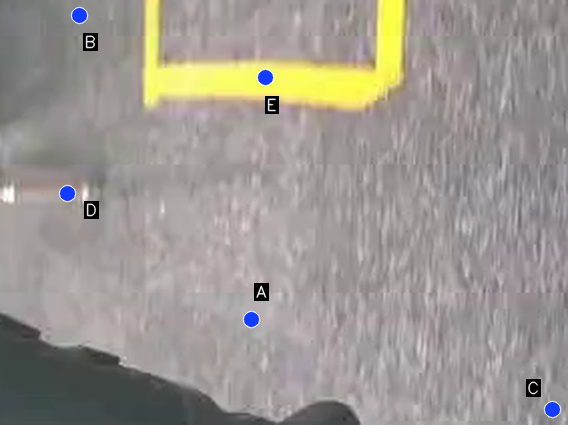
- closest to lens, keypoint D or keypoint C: keypoint C
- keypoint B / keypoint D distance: 0.292 meters
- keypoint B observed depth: 1.486 meters
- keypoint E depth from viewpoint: 1.067 meters
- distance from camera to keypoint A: 1.127 meters
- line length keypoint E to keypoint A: 0.305 meters
